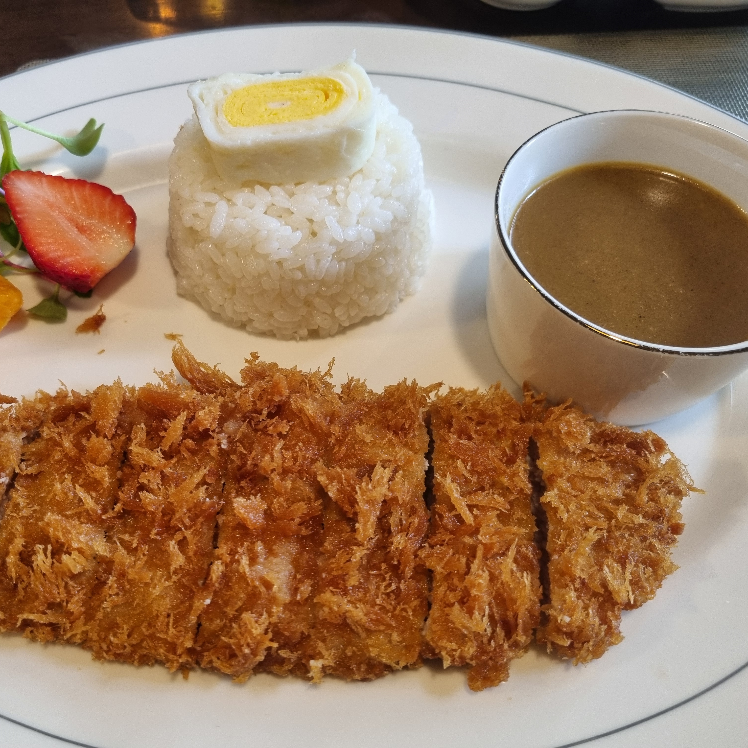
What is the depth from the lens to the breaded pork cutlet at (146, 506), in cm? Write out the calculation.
Opposite edges: (190, 385), (136, 664)
Real size parallel to the image plane ~ 7.2 cm
Apparent size = sqrt((190 - 136)**2 + (664 - 385)**2) = 284 px
Focal length ~ 750 px
Depth = focal length * real size / apparent size = 750 * 7.2 / 284 = 19.0 cm
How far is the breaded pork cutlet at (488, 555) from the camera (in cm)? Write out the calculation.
Opposite edges: (474, 390), (482, 689)
Real size parallel to the image plane ~ 7.4 cm
Apparent size = sqrt((482 - 474)**2 + (689 - 390)**2) = 299 px
Depth = focal length * real size / apparent size = 750 * 7.4 / 299 = 18.6 cm
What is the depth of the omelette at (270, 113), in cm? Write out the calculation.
Opposite edges: (202, 132), (376, 108)
Real size parallel to the image plane ~ 5.0 cm
Apparent size = sqrt((376 - 202)**2 + (132 - 108)**2) = 176 px
Depth = focal length * real size / apparent size = 750 * 5.0 / 176 = 21.3 cm
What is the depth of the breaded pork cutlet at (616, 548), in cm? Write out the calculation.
Opposite edges: (570, 402), (575, 662)
Real size parallel to the image plane ~ 6.4 cm
Apparent size = sqrt((575 - 570)**2 + (662 - 402)**2) = 260 px
Depth = focal length * real size / apparent size = 750 * 6.4 / 260 = 18.5 cm
